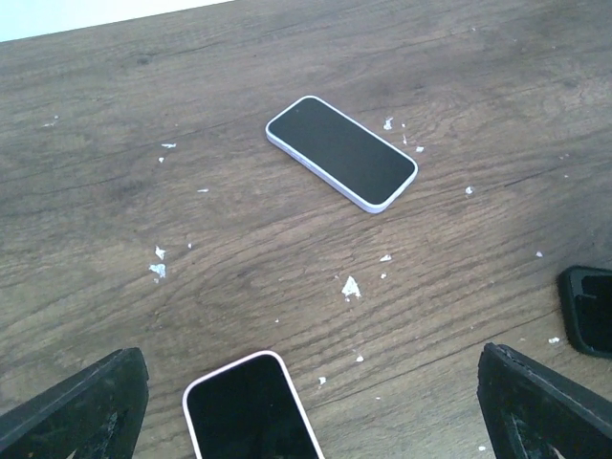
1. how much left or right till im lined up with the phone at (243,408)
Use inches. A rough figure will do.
2 in left to line up with the phone at (243,408).
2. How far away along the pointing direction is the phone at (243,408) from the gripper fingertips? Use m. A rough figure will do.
Approx. 0.11 m.
